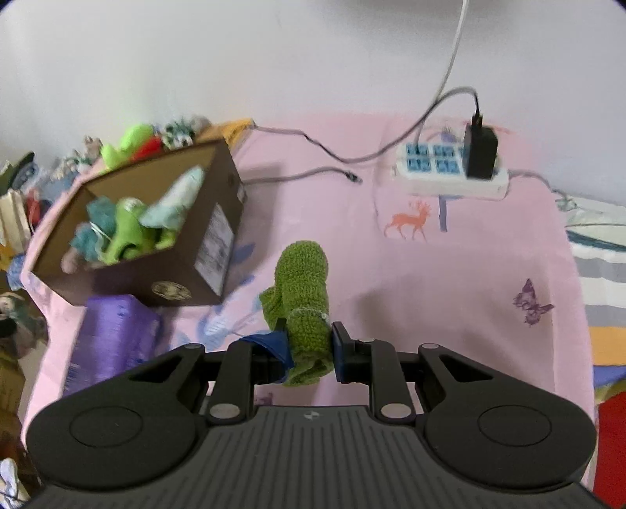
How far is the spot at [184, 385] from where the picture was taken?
Approximately 7 cm.
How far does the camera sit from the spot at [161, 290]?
Approximately 29 cm.
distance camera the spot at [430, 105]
Approximately 48 cm.
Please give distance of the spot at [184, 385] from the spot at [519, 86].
Approximately 63 cm.
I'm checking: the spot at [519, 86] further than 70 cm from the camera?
No.
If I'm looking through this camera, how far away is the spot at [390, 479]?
Approximately 4 cm.
